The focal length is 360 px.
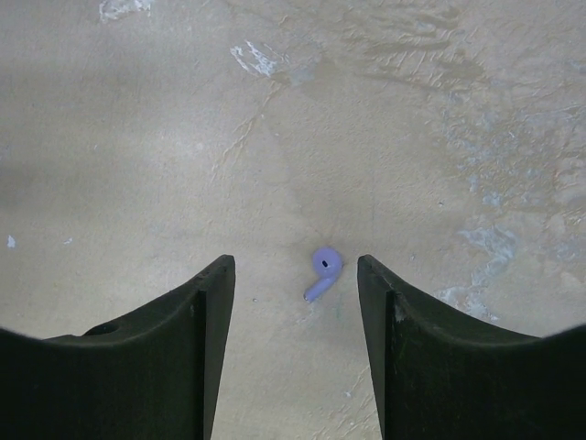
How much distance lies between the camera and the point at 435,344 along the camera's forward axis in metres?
0.07

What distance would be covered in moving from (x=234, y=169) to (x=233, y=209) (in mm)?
22

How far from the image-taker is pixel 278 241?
7.99 inches

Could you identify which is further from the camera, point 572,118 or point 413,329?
point 572,118

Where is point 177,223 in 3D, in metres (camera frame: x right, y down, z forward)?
(-0.070, -0.001, 0.206)

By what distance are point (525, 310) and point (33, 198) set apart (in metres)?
0.29

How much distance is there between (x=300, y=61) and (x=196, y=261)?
0.12 meters

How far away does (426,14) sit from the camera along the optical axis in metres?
0.18

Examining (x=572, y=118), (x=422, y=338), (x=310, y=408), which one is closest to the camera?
(x=422, y=338)

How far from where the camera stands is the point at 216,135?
19.6 centimetres

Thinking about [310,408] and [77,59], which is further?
[310,408]

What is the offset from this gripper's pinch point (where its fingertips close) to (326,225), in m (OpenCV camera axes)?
(0.016, -0.016, 0.050)

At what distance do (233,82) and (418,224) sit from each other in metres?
0.12

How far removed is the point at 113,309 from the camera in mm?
218

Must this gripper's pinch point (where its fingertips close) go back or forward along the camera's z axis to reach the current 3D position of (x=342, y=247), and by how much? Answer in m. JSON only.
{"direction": "forward", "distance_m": 0.051}

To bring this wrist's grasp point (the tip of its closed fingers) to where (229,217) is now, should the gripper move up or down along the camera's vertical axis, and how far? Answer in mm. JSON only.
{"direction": "up", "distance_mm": 20}

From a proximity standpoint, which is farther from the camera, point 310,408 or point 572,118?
point 310,408

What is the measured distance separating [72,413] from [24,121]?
215 millimetres

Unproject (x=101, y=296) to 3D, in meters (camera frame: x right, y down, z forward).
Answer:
(-0.121, 0.044, 0.217)

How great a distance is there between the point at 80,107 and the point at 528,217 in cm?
25.3

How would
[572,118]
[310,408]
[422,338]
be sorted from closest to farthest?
[422,338] → [572,118] → [310,408]

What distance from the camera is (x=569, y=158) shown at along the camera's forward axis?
184 millimetres

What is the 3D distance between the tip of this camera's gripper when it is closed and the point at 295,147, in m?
0.07

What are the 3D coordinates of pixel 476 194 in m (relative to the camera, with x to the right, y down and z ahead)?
(0.095, -0.016, 0.190)

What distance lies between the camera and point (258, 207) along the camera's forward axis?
0.20 m

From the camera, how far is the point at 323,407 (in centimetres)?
21.8

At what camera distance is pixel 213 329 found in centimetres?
11.2
